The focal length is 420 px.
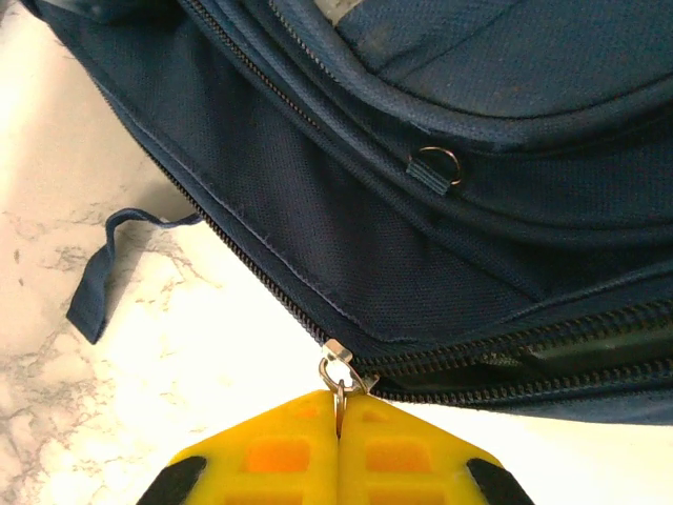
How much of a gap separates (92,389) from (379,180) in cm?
19.2

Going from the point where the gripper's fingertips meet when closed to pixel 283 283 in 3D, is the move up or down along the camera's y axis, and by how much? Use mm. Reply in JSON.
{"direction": "up", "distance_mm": 27}

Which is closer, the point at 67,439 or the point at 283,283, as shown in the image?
the point at 283,283

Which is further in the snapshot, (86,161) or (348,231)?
(86,161)

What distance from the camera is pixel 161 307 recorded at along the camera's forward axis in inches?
8.05

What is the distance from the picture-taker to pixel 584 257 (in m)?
0.13

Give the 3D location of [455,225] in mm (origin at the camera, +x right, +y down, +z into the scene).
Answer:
(41, -10, 143)

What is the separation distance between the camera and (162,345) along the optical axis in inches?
8.06

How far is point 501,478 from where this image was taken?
5.9cm

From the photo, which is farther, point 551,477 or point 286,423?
point 551,477

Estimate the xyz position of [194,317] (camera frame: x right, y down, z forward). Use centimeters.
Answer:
(-6.8, 2.9, 19.8)

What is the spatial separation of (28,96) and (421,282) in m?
0.24

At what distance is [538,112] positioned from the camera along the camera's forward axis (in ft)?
0.41

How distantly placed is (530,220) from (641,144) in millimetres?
37

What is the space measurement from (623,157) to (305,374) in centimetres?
14.0

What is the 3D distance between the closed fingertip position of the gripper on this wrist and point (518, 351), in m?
0.05

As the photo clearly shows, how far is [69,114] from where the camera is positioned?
222mm

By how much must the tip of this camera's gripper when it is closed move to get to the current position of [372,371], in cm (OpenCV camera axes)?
(0.9, -0.4, 2.0)

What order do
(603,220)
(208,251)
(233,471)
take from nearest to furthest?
(233,471) < (603,220) < (208,251)

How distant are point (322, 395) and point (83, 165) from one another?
202 millimetres

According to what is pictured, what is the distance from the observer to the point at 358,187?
150 millimetres

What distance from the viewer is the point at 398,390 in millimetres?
119

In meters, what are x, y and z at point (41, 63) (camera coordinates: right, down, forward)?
(-0.164, -0.107, 0.228)

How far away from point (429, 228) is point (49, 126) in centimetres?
21.7

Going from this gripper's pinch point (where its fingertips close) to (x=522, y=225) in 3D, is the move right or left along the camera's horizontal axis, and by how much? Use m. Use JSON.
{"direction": "right", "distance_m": 0.060}

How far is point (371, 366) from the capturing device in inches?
4.43

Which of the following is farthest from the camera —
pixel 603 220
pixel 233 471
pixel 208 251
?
pixel 208 251
